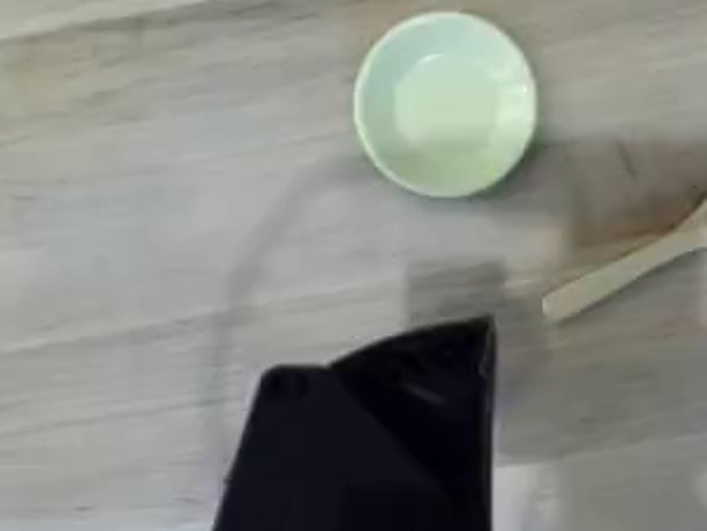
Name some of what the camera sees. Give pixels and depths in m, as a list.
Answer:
- spoon (658, 252): 0.362 m
- yellow-green plate (447, 106): 0.379 m

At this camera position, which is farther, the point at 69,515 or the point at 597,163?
the point at 69,515

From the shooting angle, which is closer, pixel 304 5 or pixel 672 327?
pixel 672 327

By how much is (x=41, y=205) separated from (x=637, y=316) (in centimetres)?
27.6

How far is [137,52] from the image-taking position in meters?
0.41

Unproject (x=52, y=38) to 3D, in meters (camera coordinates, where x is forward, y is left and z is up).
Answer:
(0.416, 0.133, 0.102)

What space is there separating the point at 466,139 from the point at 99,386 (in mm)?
202

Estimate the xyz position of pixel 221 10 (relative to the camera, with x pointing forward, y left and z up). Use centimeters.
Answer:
(40.1, 5.7, 11.4)

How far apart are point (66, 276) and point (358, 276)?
13.4 cm

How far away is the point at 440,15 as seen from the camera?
1.221ft

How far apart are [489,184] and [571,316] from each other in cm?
7.0

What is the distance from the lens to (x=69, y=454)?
42.1cm

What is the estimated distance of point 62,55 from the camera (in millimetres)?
416

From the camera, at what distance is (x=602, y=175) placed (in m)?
0.37

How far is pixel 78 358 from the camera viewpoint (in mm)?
419

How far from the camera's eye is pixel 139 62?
409 mm

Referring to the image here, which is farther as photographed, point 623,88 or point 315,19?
point 315,19

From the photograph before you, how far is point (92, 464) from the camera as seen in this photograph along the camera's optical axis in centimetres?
41.9
